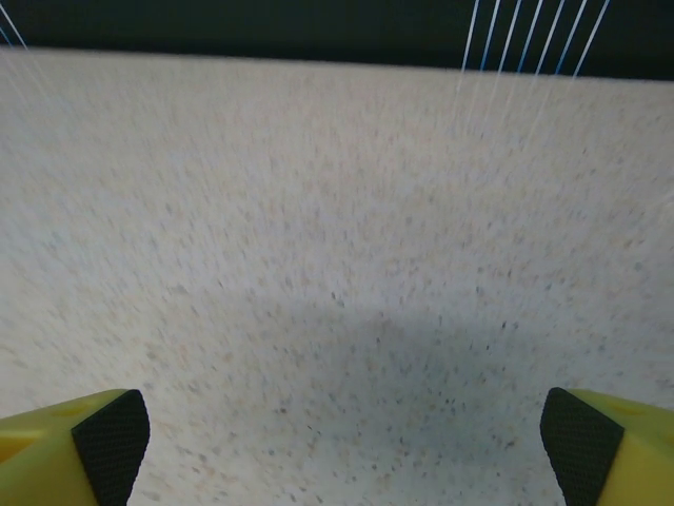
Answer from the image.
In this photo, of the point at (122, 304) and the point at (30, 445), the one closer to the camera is the point at (30, 445).
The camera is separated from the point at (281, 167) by 0.325 m.
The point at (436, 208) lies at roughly 0.293 m from the camera.
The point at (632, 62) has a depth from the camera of 0.395 m.
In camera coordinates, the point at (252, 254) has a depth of 0.272 m.
